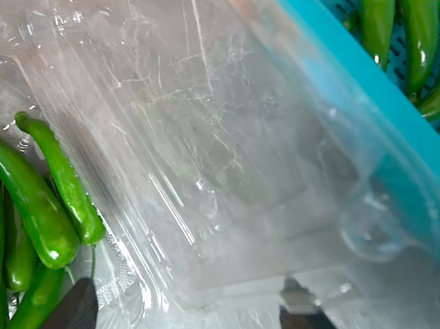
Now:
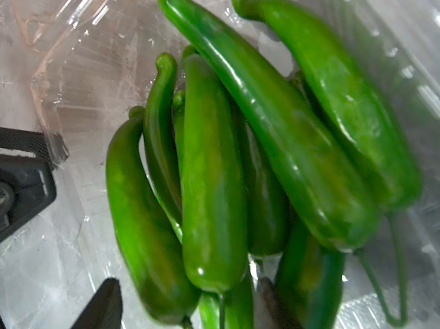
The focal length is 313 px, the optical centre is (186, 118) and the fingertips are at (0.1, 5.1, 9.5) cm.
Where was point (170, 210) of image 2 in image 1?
out of view
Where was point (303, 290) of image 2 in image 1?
[35, 300]
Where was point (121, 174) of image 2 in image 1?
out of view
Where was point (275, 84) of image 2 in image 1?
[30, 176]
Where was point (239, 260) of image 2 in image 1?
out of view
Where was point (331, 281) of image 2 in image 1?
[54, 291]
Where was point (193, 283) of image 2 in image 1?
out of view
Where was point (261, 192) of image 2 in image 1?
[16, 241]
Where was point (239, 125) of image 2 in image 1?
[3, 203]
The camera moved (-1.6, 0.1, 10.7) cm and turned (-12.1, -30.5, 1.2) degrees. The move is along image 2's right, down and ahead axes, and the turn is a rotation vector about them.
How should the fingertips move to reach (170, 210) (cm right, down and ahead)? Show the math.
Match in image 1: out of view, so can't triangulate
Estimated depth ≈ 12.0 cm
Right of the camera ≈ -0.6 cm
Down from the camera ≈ 3.3 cm
Offset = (right, down, depth) − fingertips = (-0.6, 3.3, 12.0) − (0.1, 5.1, 9.5) = (-0.7, -1.8, 2.5) cm
Would the fingertips close on that exact spot? no
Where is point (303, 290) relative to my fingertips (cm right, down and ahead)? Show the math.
Match in image 1: (35, 300)
Lens distortion: small
Corrected for the turn = (35, 300) rotated by (12.1, 30.5, -1.2) degrees = (220, 209)
Parallax in x = 220 − 303 = -83 px
Pixels from centre = 220 − 186 = 34 px
Depth = (focal length × move right − pixels from centre × move ahead) / parallax = (313 × (-1.6) − 34 × 10.7) / (-83) = (-500.8 − 363.8) / (-83) = -864.6 / (-83) = 10.4 cm
Right of the camera ≈ 3.9 cm
Down from the camera ≈ 5.4 cm
Offset = (right, down, depth) − fingertips = (3.9, 5.4, 10.4) − (0.1, 5.1, 9.5) = (3.8, 0.3, 0.9) cm
Would the fingertips close on that exact spot? maybe
